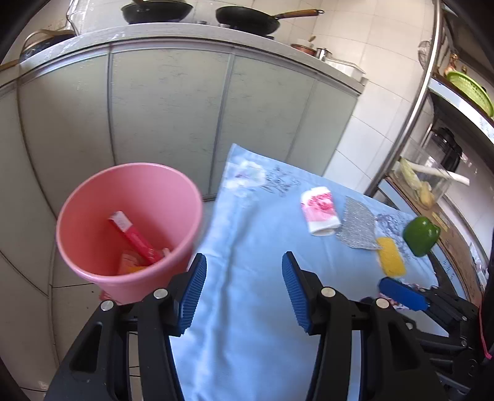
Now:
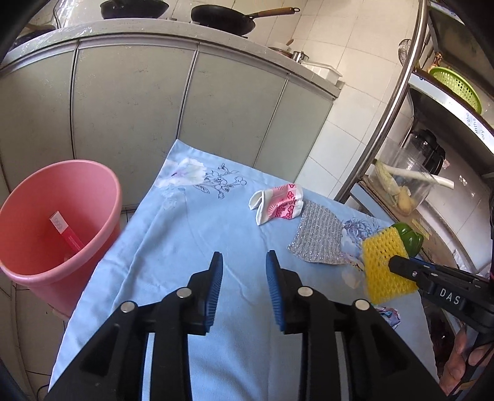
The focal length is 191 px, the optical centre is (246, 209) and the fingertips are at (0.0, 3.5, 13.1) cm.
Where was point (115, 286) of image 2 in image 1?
[216, 274]
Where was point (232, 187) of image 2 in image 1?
[289, 187]
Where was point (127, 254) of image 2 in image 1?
[220, 247]
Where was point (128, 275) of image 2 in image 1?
[225, 264]
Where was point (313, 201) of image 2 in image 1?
[352, 198]
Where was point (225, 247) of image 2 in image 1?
[293, 238]
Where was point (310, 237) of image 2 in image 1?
[352, 228]
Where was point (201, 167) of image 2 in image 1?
[261, 169]
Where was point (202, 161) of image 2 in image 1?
[259, 163]
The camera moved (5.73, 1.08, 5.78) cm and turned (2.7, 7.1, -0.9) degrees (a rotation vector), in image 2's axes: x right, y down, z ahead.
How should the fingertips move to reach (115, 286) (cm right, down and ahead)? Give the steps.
Match in image 1: (216, 274)
Lens distortion: too large to triangulate
Depth by eye ≈ 12.7 cm
Right of the camera ≈ -11.4 cm
Down from the camera ≈ 6.8 cm
Offset = (right, down, depth) − fingertips = (-11.4, 6.8, 12.7) − (0.0, 3.5, 13.1) = (-11.4, 3.3, -0.4) cm
Between the fingers? no
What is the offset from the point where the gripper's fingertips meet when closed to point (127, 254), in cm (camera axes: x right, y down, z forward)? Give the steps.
Match in image 1: (220, 247)
Lens distortion: too large to triangulate
Depth by eye ≈ 15.5 cm
Right of the camera ≈ -11.5 cm
Down from the camera ≈ 4.3 cm
Offset = (right, down, depth) − fingertips = (-11.5, 4.3, 15.5) − (0.0, 3.5, 13.1) = (-11.5, 0.8, 2.4) cm
Between the fingers? no
